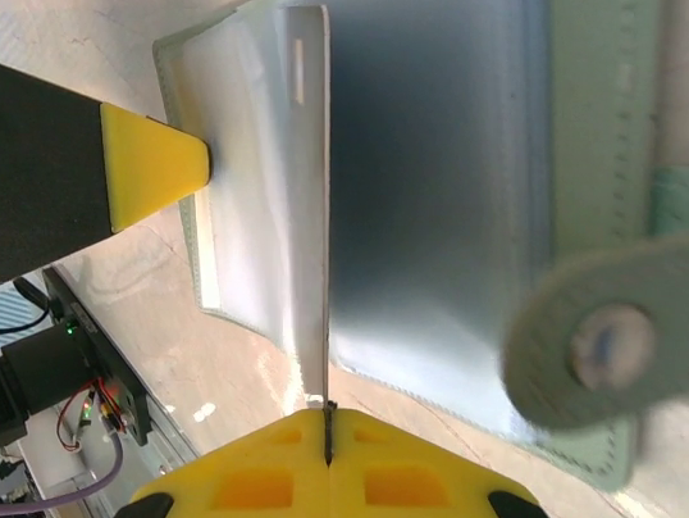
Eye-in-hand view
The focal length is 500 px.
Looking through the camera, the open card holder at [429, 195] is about 104 mm away.
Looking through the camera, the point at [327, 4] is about 112 mm away.
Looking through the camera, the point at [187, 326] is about 253 mm away.
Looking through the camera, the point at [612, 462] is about 103 mm away.
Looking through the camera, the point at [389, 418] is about 154 mm away.
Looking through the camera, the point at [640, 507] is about 102 mm away.
